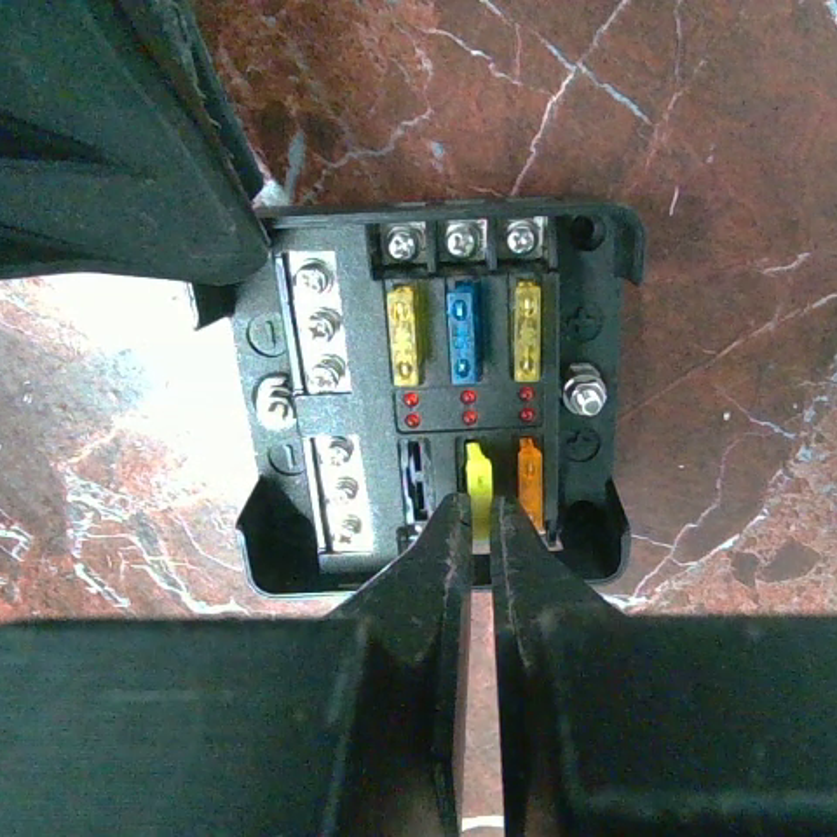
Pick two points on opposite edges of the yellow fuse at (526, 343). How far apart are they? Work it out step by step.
Physical size ≈ 2.1 cm
Endpoints: (526, 281), (526, 381)
Apparent size = 381 - 281 = 100 px
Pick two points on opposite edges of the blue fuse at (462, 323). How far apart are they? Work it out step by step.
Physical size ≈ 2.1 cm
Endpoints: (461, 283), (465, 382)
Apparent size = √((465 - 461)² + (382 - 283)²) = 99 px
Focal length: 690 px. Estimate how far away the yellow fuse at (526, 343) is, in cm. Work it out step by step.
Distance = focal length × physical size / apparent size = 690 × 2.1 / 100 = 14.5 cm
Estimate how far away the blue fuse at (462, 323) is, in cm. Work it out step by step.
Distance = focal length × physical size / apparent size = 690 × 2.1 / 99 = 14.6 cm
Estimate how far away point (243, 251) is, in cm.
12.1
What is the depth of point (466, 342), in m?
0.14
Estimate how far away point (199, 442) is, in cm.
17.7
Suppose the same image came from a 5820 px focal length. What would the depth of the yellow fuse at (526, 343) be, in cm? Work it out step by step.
Distance = focal length × physical size / apparent size = 5820 × 2.1 / 100 = 122.2 cm
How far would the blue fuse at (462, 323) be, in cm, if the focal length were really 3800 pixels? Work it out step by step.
Distance = focal length × physical size / apparent size = 3800 × 2.1 / 99 = 80.6 cm
